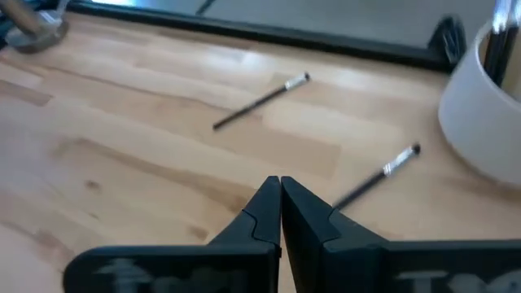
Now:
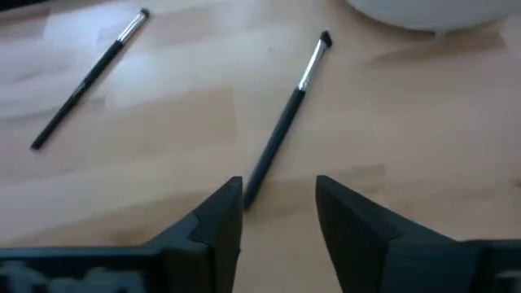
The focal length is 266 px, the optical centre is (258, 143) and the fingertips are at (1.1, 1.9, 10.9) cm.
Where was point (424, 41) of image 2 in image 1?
[487, 183]
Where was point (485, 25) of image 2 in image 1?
out of view
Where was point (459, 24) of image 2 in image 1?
[516, 185]
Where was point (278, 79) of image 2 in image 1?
[371, 158]
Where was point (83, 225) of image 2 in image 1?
[224, 183]
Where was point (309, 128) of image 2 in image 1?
[378, 198]
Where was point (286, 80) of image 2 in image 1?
[375, 161]
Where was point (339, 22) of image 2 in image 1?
[430, 142]
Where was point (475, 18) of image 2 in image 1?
out of view
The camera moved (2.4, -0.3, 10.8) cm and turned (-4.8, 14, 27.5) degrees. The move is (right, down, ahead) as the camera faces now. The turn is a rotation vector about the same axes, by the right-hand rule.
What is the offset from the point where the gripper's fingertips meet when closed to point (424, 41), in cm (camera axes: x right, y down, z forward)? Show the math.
In image 1: (487, 183)
Lens distortion: small
Corrected for the turn = (487, 183) rotated by (4.8, -14, -27.5) degrees = (384, 77)
Parallax in x = 384 - 424 = -40 px
Pixels from centre = 384 - 258 = 126 px
Depth = (focal length * move right - pixels from centre * move ahead) / parallax = (266 * 2.4 - 126 * 10.8) / (-40) = (638.4 - 1360.8) / (-40) = -722.4 / (-40) = 18.1 cm
Right of the camera = (x - centre x) * depth / focal length = (424 - 258) * 18.1 / 266 = 11.3 cm
Down from the camera = (y - centre y) * depth / focal length = (41 - 143) * 18.1 / 266 = -6.9 cm
Offset = (right, down, depth) - fingertips = (11.3, -6.9, 18.1) - (1.1, 1.9, 10.9) = (10.2, -8.8, 7.2) cm
Is that point where the fingertips would close? no
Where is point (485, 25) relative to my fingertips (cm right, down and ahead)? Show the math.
In image 1: out of view, so can't triangulate
Estimated depth: about 16.9 cm
Right of the camera: about 14.6 cm
Down from the camera: about -7.6 cm
Offset = (right, down, depth) - fingertips = (14.6, -7.6, 16.9) - (1.1, 1.9, 10.9) = (13.5, -9.5, 6.0) cm
Is that point where the fingertips would close? no
